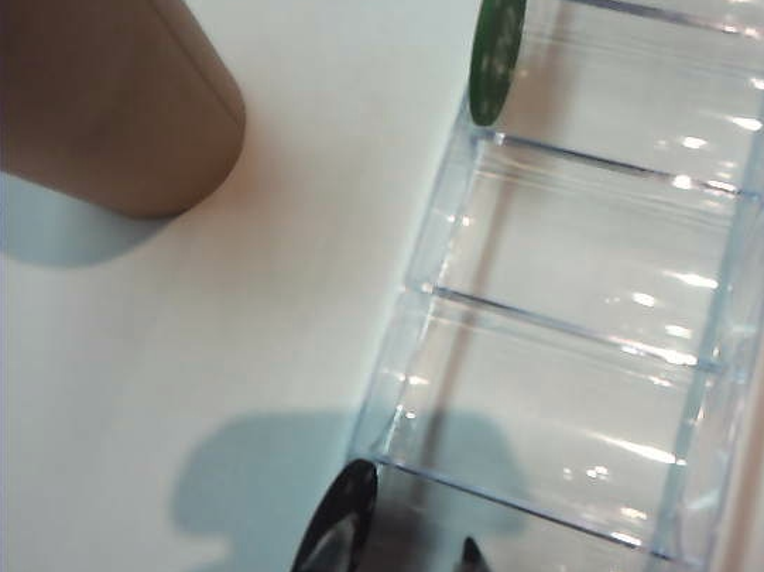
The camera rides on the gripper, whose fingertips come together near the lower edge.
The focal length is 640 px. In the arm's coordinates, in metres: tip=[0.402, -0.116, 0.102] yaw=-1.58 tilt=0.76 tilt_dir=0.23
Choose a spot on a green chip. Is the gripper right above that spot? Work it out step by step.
Green chip: pixel (499, 30)
Where the gripper would land: (474, 524)
Offset right in the picture: about 0.009 m
Offset up in the picture: about 0.108 m
Picture right, in the arm's axes = (cos(yaw), sin(yaw)) = (cos(-1.58), sin(-1.58)) = (-0.009, -1.000)
Picture up, in the arm's axes = (-sin(yaw), cos(yaw)) = (1.000, -0.009)
Move = offset right * picture right + offset up * picture up = 0.009 * (-0.009, -1.000) + 0.108 * (1.000, -0.009) = (0.108, -0.010) m
Goal = tip + move = (0.402, -0.116) + (0.108, -0.010) = (0.510, -0.126) m
Distance to move = sqrt(0.108^2 + (-0.010)^2) = 0.108 m
Lined up (within 0.02 m)? 0.108 >= 0.02, so no
